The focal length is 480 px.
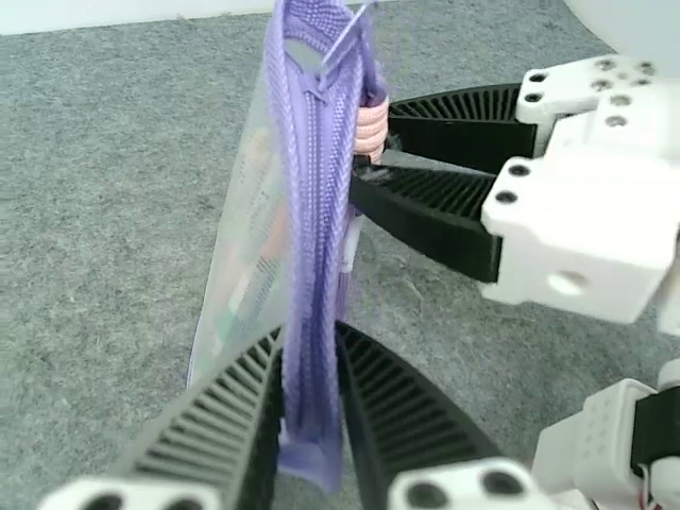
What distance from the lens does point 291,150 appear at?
0.385 ft

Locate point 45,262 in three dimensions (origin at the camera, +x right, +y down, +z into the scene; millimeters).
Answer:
(-190, 5, 312)

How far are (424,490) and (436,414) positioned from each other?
0.78 inches

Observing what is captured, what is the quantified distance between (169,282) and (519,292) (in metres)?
0.250

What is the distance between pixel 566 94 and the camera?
13.9 cm

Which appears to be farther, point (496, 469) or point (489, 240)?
point (489, 240)

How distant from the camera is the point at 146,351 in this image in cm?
29.2

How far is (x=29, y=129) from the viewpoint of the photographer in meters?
0.374

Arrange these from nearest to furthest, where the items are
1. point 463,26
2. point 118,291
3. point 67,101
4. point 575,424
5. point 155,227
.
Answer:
point 575,424 < point 118,291 < point 155,227 < point 67,101 < point 463,26

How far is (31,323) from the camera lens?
0.945 ft

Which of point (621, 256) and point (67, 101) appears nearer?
point (621, 256)

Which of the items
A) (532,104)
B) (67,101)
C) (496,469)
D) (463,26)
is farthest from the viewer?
(463,26)

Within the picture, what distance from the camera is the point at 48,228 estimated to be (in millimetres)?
327

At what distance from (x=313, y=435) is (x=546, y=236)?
75 mm

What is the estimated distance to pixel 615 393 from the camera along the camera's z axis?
24.4cm

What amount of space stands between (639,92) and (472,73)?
18.07 inches

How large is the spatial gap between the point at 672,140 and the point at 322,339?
0.319 ft

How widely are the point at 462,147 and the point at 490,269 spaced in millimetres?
51

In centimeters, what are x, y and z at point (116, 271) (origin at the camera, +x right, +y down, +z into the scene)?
(-14.7, 1.0, 31.8)

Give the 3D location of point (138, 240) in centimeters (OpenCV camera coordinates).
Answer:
(-14.0, -1.0, 33.6)

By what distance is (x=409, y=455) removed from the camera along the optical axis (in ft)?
0.274

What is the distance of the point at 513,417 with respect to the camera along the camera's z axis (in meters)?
0.317

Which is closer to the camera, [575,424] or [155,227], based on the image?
[575,424]
